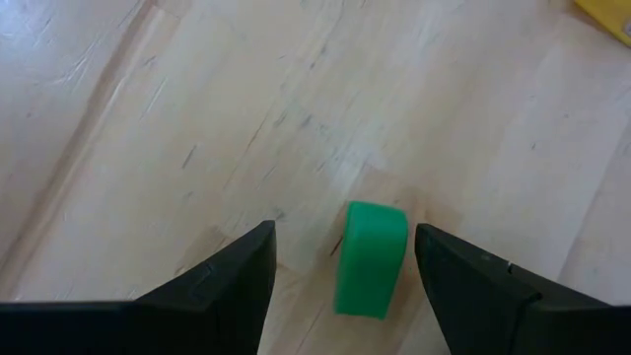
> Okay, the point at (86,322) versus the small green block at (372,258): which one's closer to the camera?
The point at (86,322).
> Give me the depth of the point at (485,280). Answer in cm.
I'd estimate 6.8 cm.
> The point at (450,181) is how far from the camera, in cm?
The depth is 12.8 cm.
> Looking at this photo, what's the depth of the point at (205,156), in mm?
122 mm, roughly.
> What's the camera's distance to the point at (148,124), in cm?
The point at (148,124) sits about 12.1 cm away.
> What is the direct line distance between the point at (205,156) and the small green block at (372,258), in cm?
About 7.2 cm, straight-line.
